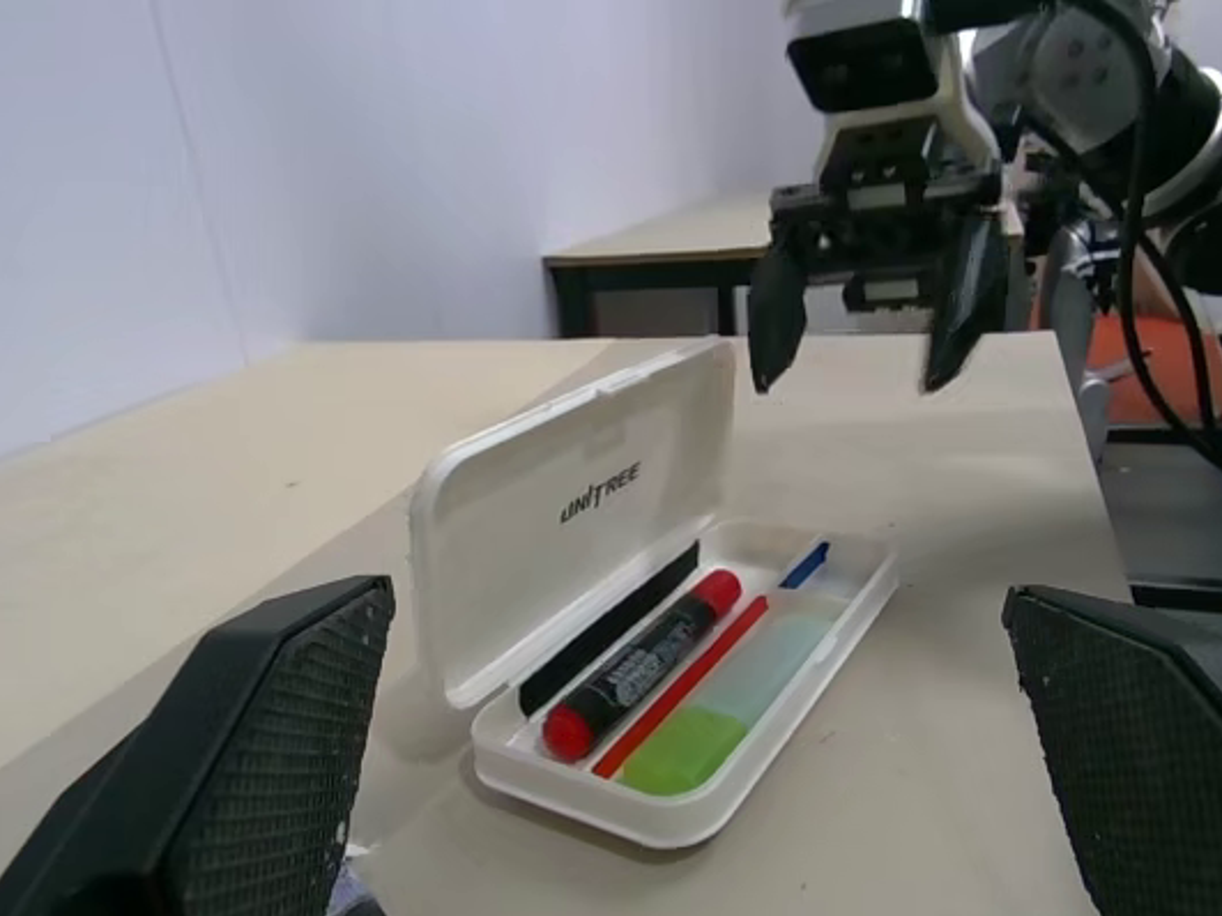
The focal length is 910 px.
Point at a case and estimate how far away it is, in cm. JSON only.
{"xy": [581, 500], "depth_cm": 30.5}
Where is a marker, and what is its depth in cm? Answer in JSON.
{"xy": [617, 689], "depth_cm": 28.9}
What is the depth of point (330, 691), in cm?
8.4
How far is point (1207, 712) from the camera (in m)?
0.069
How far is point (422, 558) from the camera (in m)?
0.247
